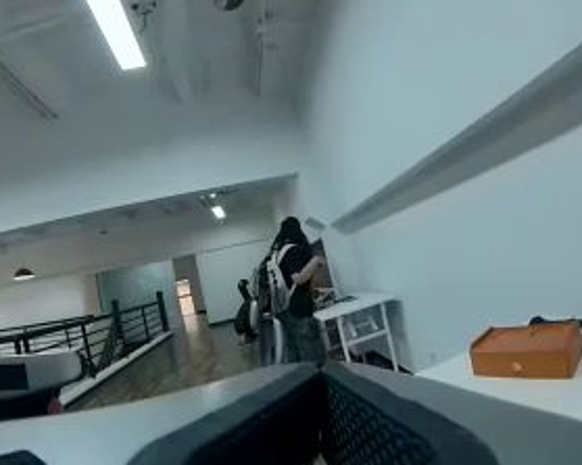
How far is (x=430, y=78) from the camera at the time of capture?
115.7cm

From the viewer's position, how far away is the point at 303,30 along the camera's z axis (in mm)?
2468

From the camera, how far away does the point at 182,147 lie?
3277mm

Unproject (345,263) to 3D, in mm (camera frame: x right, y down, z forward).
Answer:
(579, 342, 3334)

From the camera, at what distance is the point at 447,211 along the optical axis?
1.529 metres

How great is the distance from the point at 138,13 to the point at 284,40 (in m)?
1.280

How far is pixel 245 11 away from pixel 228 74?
95.4 centimetres

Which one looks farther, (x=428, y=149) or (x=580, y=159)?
(x=428, y=149)

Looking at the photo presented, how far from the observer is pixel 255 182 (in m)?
3.381

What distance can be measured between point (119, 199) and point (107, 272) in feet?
9.213

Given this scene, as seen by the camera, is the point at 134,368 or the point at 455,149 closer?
the point at 455,149

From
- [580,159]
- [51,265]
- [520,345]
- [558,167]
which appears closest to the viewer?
[520,345]

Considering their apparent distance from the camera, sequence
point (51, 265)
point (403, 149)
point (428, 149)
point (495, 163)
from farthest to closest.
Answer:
1. point (51, 265)
2. point (403, 149)
3. point (428, 149)
4. point (495, 163)

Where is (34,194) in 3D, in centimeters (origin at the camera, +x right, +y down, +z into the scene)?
(-284.1, -36.3, 298.7)

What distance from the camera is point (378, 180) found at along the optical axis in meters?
1.901

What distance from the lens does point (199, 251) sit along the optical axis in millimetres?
5121

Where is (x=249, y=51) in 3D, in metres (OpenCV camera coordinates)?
(-0.451, -1.818, 2.871)

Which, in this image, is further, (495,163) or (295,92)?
(295,92)

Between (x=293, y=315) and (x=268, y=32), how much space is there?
2.386 m

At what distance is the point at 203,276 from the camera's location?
5.126 m

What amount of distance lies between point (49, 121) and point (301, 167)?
3.032 m

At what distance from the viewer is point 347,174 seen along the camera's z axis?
95.75 inches

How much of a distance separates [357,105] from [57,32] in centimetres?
261.5
